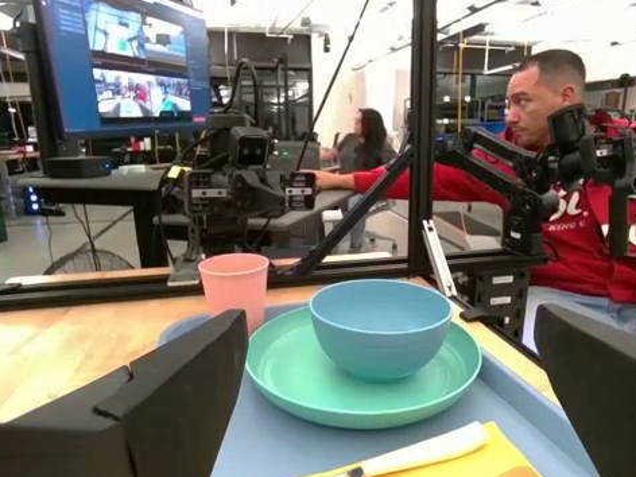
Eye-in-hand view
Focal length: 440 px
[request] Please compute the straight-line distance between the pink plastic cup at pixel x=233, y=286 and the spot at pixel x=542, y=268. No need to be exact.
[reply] About 72 centimeters.
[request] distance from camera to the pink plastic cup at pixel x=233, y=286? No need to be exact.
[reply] About 51 centimeters.
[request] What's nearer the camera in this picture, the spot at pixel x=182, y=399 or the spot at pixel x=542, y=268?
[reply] The spot at pixel x=182, y=399.
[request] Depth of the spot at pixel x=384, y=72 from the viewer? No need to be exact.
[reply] About 470 centimeters.
